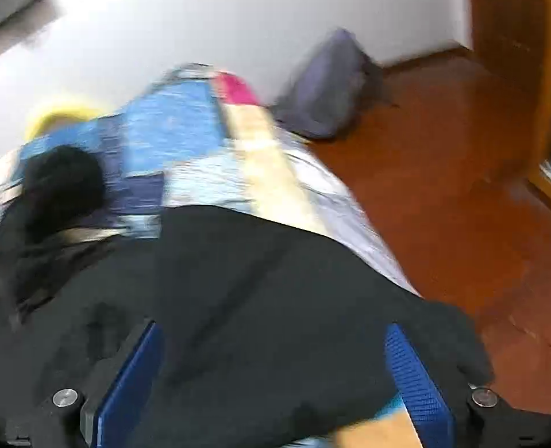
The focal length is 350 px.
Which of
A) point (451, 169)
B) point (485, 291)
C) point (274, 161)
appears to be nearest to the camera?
point (274, 161)

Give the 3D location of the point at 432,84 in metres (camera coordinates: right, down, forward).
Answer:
(0.779, -0.699, 1.543)

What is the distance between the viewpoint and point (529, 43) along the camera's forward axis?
121.1 cm

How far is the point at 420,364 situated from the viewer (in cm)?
8.5

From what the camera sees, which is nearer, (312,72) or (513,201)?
(513,201)

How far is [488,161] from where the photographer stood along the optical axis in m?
1.098

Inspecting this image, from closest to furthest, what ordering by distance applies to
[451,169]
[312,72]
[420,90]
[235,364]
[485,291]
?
[235,364] < [485,291] < [451,169] < [312,72] < [420,90]

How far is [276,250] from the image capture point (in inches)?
12.43

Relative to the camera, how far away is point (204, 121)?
65.7 centimetres

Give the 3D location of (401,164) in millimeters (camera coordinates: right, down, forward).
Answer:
(449, -214, 1191)

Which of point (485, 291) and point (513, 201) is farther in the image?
point (513, 201)

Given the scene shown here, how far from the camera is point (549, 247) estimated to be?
79.2 centimetres

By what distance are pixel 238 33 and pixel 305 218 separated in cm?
115.1

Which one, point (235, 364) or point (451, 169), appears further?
point (451, 169)

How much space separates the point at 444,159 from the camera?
1158mm

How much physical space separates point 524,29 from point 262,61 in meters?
1.289

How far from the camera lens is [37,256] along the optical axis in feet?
1.056

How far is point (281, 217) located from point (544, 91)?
2.822 feet

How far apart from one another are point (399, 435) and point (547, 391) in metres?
0.695

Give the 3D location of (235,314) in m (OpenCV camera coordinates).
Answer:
(-0.030, 0.068, 0.261)

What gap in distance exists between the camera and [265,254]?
1.009 feet

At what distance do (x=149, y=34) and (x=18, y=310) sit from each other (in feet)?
3.957

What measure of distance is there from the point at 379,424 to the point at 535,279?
2.733ft
